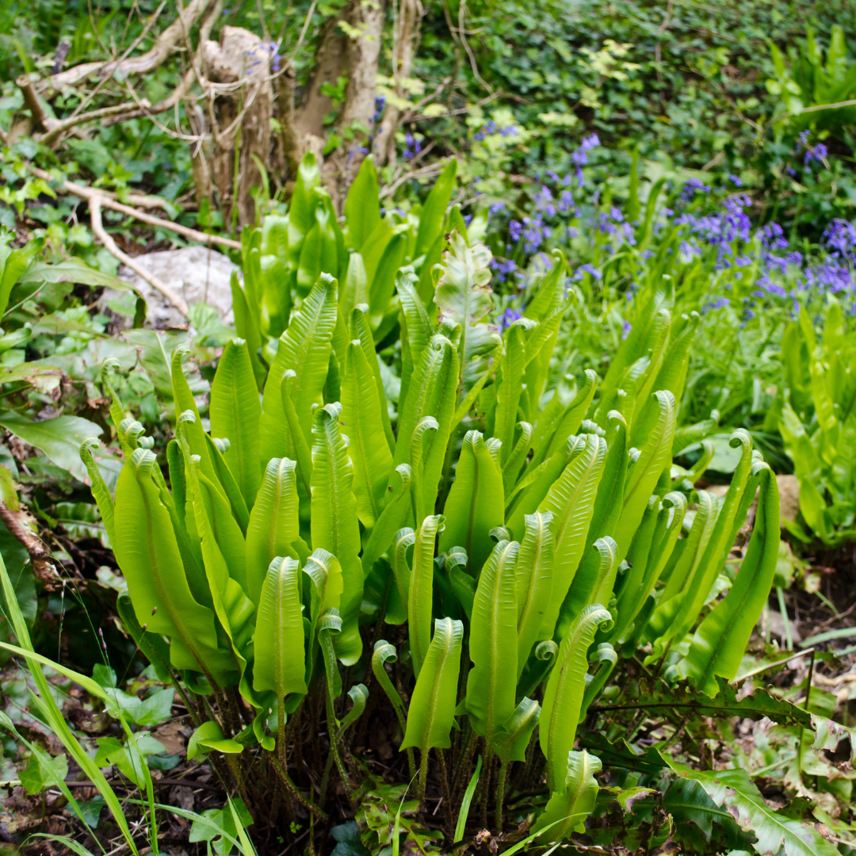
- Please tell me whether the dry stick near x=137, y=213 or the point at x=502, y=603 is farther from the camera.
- The dry stick near x=137, y=213 sits farther back.
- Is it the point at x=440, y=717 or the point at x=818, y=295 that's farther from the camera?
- the point at x=818, y=295
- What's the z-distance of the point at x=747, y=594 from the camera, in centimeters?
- 110.2 cm.
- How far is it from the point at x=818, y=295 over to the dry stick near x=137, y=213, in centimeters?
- It comes to 133.7 cm.
